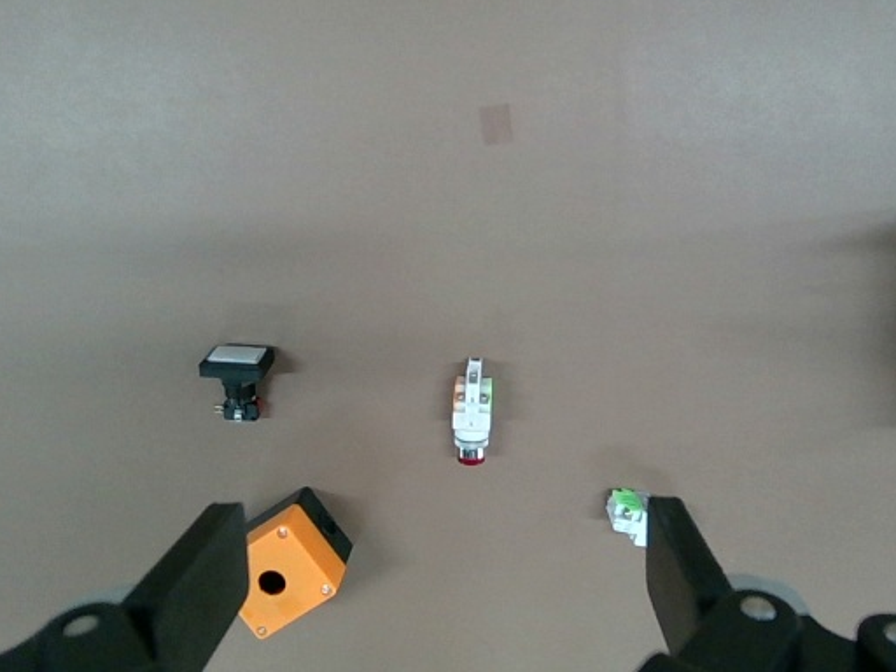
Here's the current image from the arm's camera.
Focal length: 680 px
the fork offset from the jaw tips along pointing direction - Not in the image.
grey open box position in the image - Not in view.
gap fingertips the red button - 37.2 cm.
